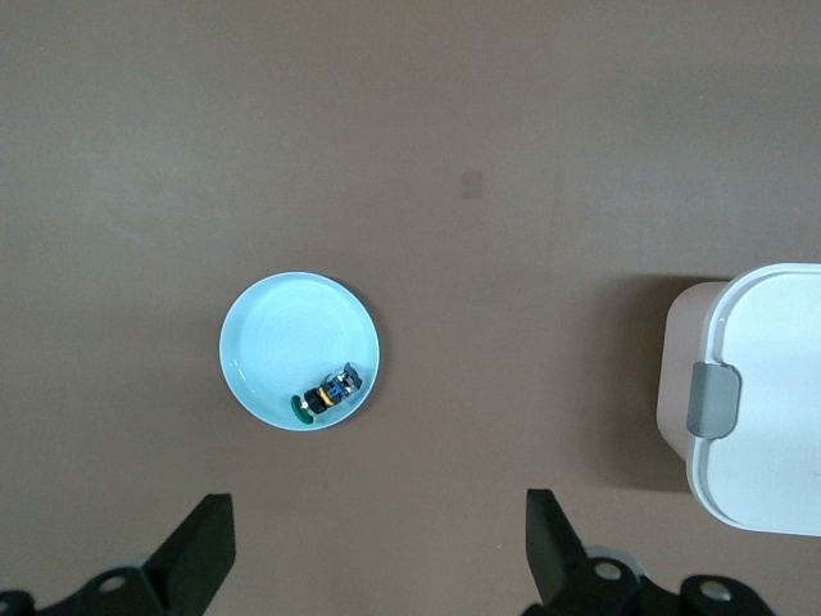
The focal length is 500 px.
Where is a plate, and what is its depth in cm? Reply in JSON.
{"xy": [298, 326], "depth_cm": 57.8}
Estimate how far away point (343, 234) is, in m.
0.565
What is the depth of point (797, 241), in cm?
54.5
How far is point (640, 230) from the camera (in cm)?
55.1
